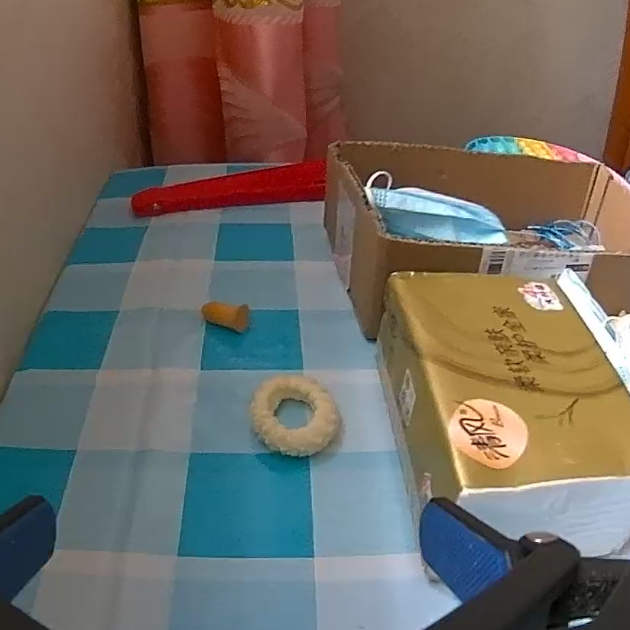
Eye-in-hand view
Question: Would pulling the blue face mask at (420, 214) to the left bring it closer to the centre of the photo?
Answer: yes

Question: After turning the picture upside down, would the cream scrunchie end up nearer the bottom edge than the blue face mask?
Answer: no

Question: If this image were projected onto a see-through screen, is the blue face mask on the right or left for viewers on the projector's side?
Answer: right

